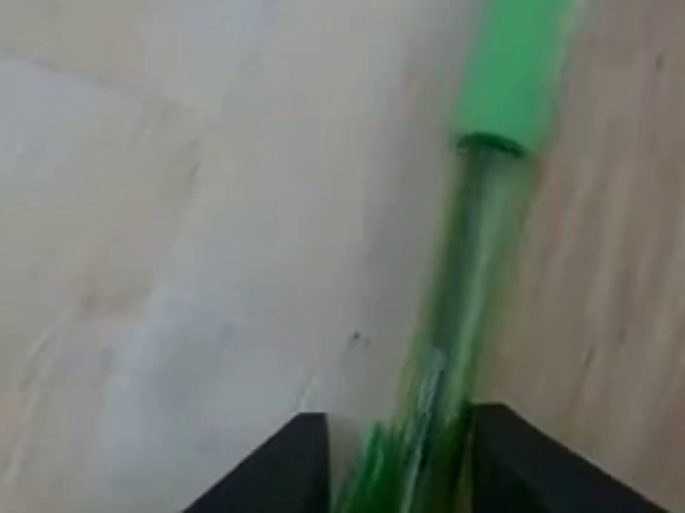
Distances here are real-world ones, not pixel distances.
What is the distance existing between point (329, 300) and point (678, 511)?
1.75 inches

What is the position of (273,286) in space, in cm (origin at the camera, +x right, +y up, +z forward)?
(-0.8, -0.4, 10.1)

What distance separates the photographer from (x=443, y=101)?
10.2 cm

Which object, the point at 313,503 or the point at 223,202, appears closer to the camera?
the point at 313,503

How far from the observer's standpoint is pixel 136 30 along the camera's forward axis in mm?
110

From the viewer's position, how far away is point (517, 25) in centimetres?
10.0

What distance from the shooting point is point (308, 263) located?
101 millimetres

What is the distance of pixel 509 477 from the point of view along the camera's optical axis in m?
0.086

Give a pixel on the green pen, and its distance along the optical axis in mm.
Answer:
[458,297], 96 mm

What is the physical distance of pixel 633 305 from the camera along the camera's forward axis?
0.094m

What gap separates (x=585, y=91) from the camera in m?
0.099

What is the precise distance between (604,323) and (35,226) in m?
0.070

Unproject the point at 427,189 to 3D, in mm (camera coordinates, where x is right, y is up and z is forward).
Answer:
(10, 8, 100)

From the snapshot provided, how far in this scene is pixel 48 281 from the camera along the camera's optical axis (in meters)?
0.106

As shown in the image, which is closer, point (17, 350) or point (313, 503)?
point (313, 503)

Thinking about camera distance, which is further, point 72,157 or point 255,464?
point 72,157
